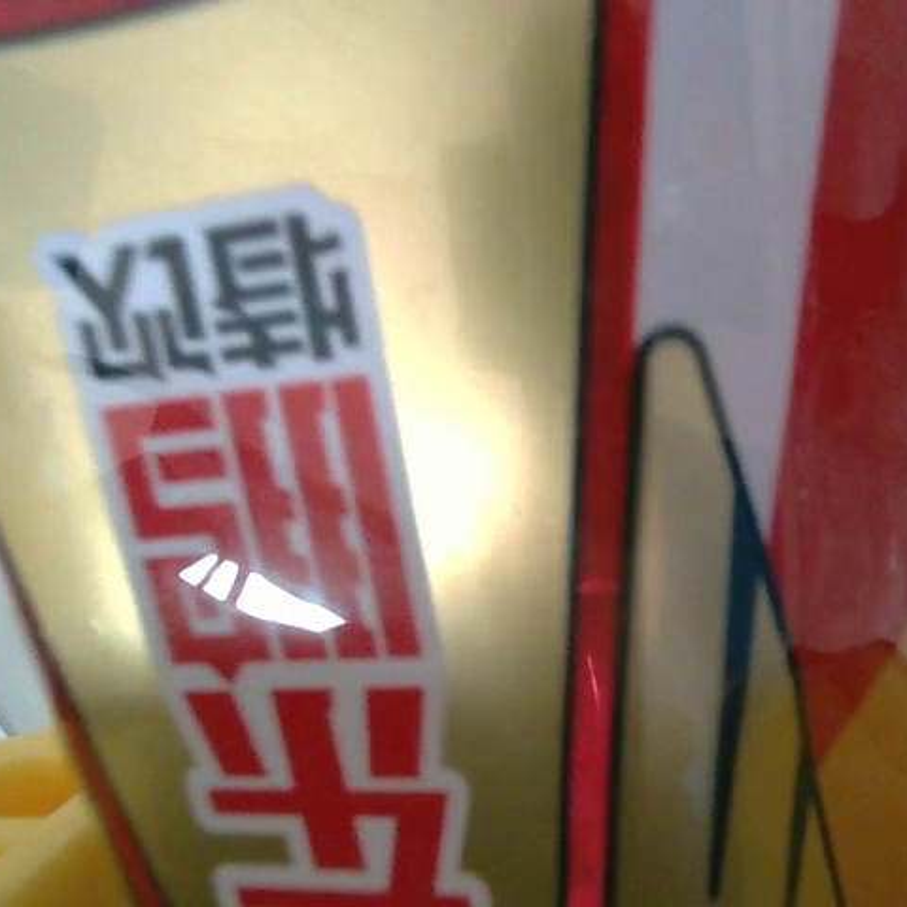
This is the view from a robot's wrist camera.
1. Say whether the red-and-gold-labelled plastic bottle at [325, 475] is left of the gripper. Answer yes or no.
yes
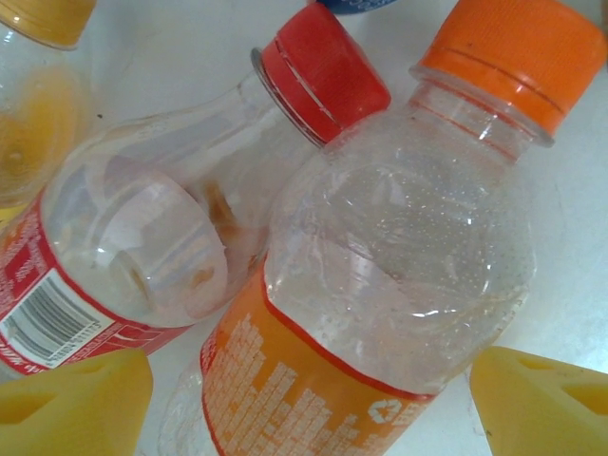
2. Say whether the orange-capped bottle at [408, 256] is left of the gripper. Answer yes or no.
no
